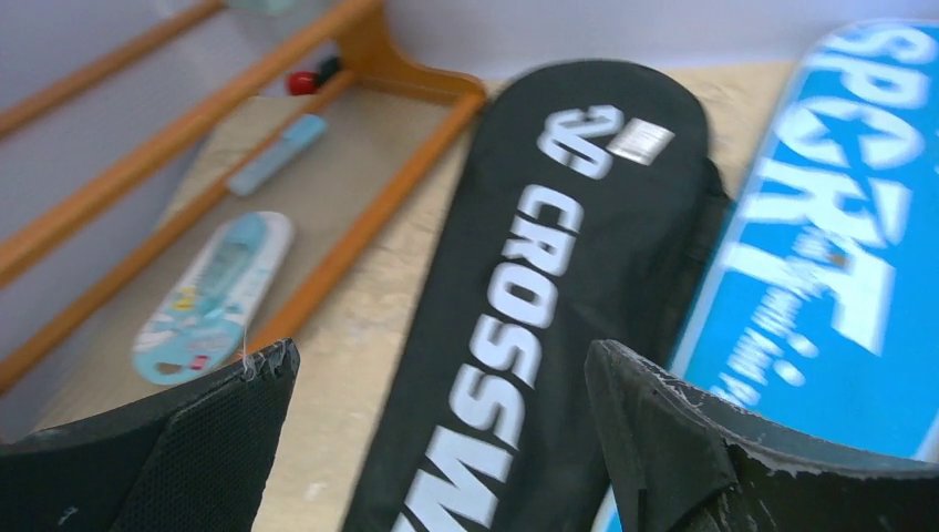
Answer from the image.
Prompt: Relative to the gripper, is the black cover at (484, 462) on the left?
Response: no

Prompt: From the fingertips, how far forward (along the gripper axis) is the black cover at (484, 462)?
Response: 0.024 m

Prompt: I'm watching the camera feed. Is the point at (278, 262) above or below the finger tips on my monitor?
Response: above

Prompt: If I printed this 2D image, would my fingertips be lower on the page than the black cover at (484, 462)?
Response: no

